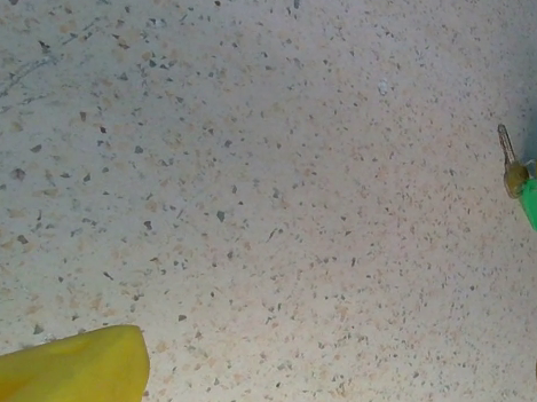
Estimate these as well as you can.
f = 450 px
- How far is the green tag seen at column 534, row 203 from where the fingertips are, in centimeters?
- About 28.6 centimetres from the green tag seen at column 534, row 203.
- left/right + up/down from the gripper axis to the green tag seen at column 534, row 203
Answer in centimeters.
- In gripper coordinates, pointing the fingers straight at the green tag seen at column 534, row 203 calls for a shift of 14.6 centimetres to the right and 9.0 centimetres down.
